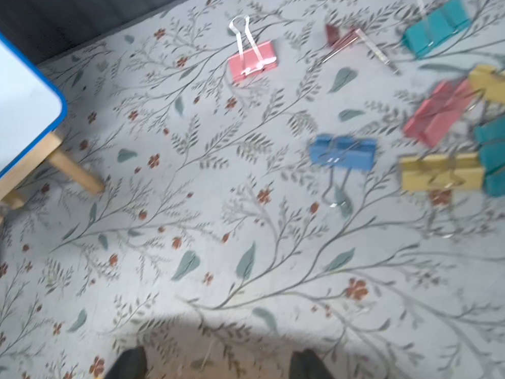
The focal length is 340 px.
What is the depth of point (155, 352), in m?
0.30
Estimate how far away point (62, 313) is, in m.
0.36
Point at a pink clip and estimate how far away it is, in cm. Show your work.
Location: (441, 110)
Endpoints: (426, 99), (454, 122)
Size in pixels = √((454 - 426)² + (122 - 99)²) = 36 px
True size ≈ 2.8 cm
Distance from the camera = focal length × true size / size in pixels = 340 × 2.8 / 36 = 26.4 cm
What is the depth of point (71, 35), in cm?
59.4
